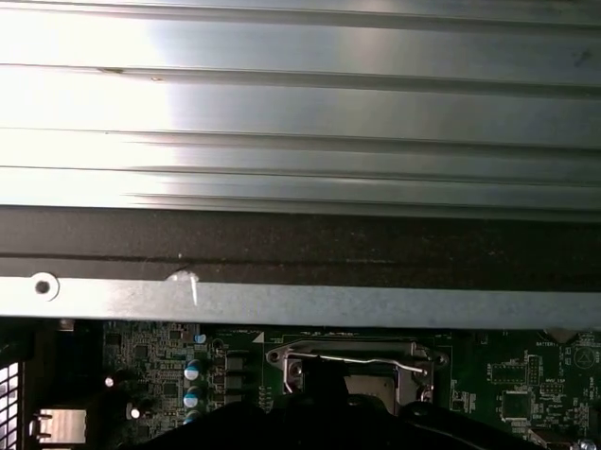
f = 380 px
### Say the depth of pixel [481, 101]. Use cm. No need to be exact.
24

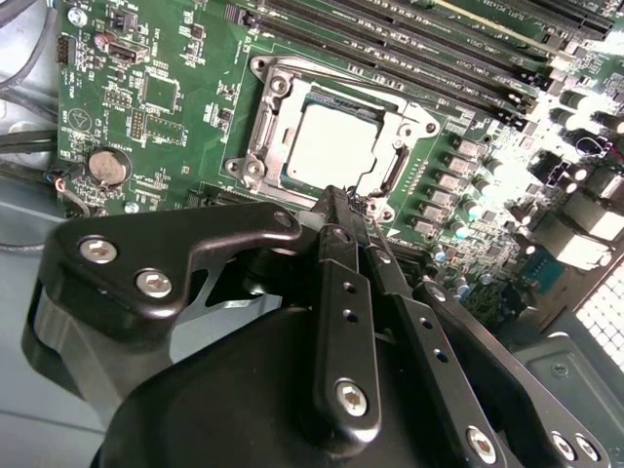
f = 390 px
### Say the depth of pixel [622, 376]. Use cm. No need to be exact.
19

